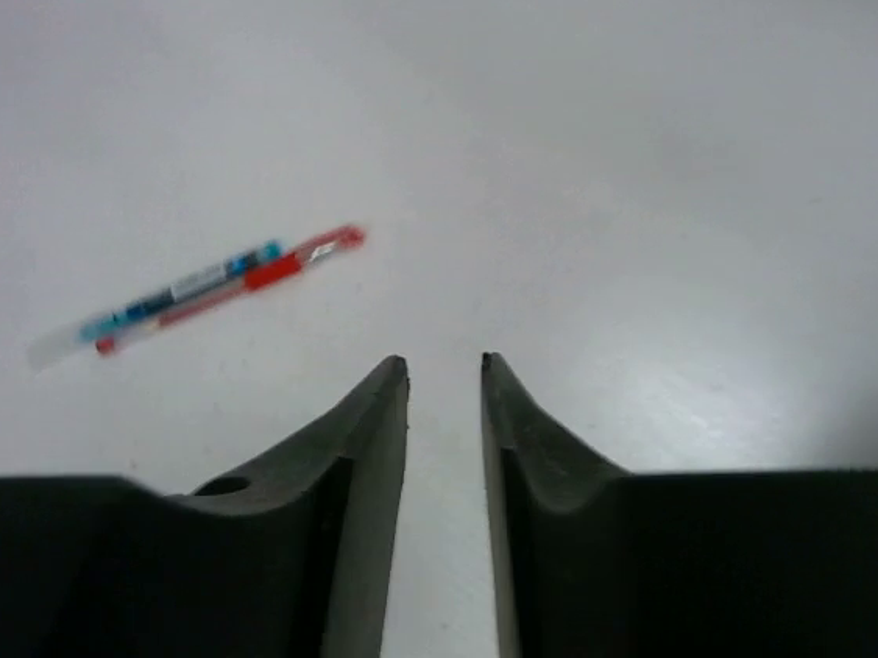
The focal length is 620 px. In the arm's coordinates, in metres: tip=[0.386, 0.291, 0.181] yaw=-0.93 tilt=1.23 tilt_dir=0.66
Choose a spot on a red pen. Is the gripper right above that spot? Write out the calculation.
Red pen: pixel (346, 237)
Where the gripper would land: (478, 441)
Error right in the picture ≈ -0.067 m
Error up in the picture ≈ 0.106 m
Picture right, in the arm's axes = (cos(yaw), sin(yaw)) = (cos(-0.93), sin(-0.93)) = (0.598, -0.802)
Picture up, in the arm's axes = (-sin(yaw), cos(yaw)) = (0.802, 0.598)
Move = error right × picture right + error up × picture up = -0.067 × (0.598, -0.802) + 0.106 × (0.802, 0.598) = (0.045, 0.117) m
Goal = tip + move = (0.386, 0.291) + (0.045, 0.117) = (0.431, 0.408) m
Length of the move = √(0.045² + 0.117²) = 0.125 m
Lined up (within 0.02 m)? 0.125 ≥ 0.02, so no
